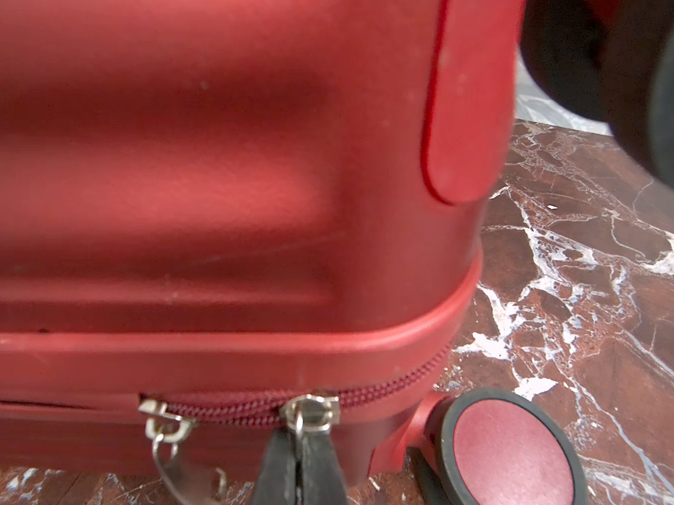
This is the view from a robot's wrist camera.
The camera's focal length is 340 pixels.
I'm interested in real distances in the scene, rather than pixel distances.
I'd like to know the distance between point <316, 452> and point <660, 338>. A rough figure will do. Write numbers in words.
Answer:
two hundred eighty-three millimetres
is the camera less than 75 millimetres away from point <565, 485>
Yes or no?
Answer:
no
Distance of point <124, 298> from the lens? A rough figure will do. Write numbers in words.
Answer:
sixty-six millimetres
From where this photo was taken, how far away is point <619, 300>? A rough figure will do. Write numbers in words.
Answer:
two hundred seventy-eight millimetres
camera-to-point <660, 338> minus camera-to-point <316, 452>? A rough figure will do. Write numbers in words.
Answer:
one hundred seventy-seven millimetres
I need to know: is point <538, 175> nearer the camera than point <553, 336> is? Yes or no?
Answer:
no
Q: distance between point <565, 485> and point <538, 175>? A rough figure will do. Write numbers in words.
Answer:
three hundred thirty millimetres
